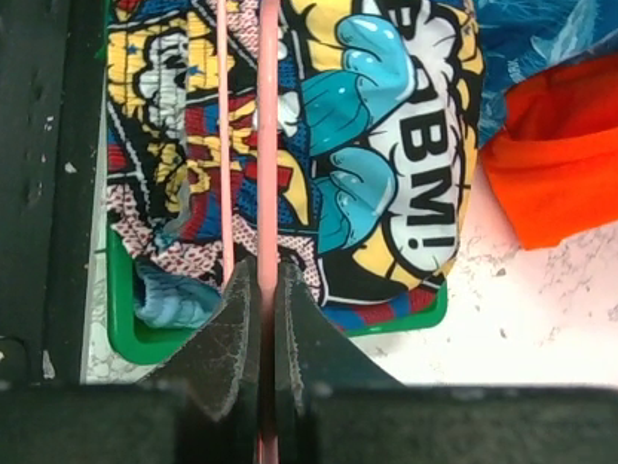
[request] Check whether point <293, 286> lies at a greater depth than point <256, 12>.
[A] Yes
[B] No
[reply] [B] No
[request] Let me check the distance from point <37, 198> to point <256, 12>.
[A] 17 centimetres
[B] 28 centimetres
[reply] [A] 17 centimetres
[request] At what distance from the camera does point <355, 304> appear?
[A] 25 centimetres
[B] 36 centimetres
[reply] [B] 36 centimetres
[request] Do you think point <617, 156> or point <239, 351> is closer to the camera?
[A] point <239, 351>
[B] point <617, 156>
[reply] [A] point <239, 351>
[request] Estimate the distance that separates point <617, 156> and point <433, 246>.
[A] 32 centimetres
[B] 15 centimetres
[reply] [B] 15 centimetres
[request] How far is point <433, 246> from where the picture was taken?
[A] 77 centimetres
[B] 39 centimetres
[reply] [B] 39 centimetres
